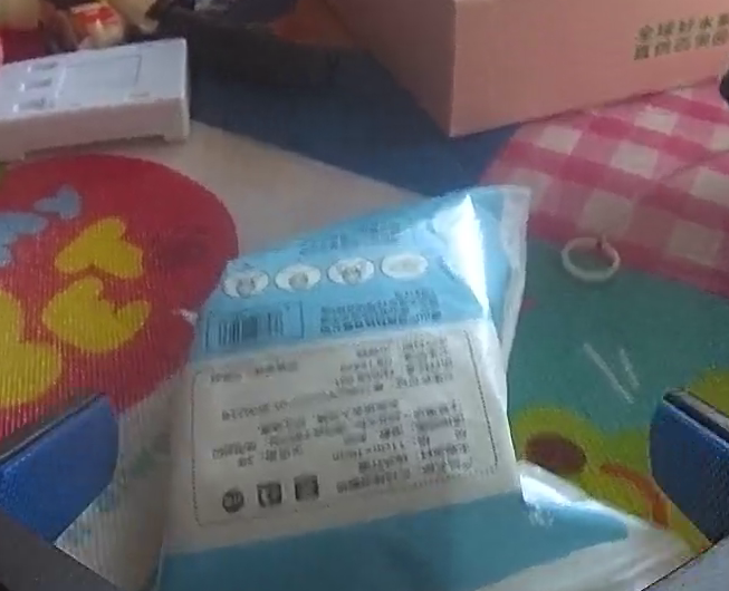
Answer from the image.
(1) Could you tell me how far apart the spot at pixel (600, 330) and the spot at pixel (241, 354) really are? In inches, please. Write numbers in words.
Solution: four inches
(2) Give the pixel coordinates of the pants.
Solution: not in frame
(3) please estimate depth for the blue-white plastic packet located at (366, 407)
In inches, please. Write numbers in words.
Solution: five inches
